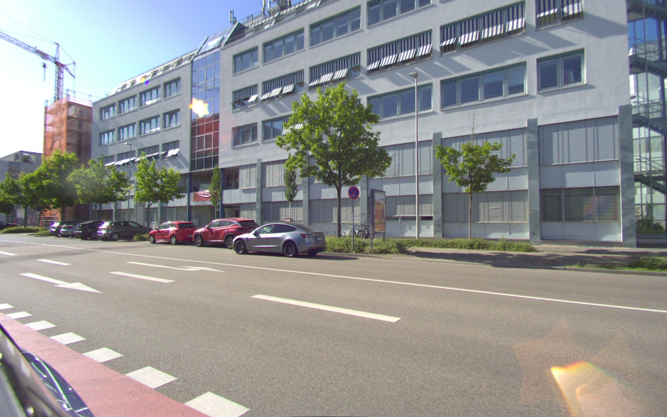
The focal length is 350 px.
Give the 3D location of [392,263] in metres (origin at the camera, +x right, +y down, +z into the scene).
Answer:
(2.36, 2.01, 12.68)

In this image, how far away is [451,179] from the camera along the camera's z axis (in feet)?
60.6

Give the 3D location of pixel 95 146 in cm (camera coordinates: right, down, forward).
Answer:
(-3382, -854, 5039)

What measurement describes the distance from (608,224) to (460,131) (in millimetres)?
9116

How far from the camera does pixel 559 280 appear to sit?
28.8ft

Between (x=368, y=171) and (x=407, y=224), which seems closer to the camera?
(x=368, y=171)

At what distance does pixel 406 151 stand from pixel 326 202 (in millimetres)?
7487

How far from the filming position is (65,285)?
27.2 feet

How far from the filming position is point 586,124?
18219 mm

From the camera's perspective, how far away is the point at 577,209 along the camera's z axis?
1874cm

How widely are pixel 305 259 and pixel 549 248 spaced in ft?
41.0

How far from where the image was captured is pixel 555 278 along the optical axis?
29.9 ft

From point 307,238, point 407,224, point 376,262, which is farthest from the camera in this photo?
point 407,224

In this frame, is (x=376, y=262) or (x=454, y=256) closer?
(x=376, y=262)

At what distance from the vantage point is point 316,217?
91.9 feet

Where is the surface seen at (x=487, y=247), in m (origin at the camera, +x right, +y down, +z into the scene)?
(7.84, 1.92, 17.05)

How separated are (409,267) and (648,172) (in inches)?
724

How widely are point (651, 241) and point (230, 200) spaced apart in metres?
31.3

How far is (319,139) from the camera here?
1652 centimetres

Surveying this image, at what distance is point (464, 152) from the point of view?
1781 cm

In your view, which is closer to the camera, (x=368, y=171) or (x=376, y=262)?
(x=376, y=262)

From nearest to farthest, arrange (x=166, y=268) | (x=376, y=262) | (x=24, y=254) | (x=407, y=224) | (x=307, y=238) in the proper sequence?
(x=166, y=268) → (x=376, y=262) → (x=307, y=238) → (x=24, y=254) → (x=407, y=224)

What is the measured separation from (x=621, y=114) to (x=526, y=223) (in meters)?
6.84
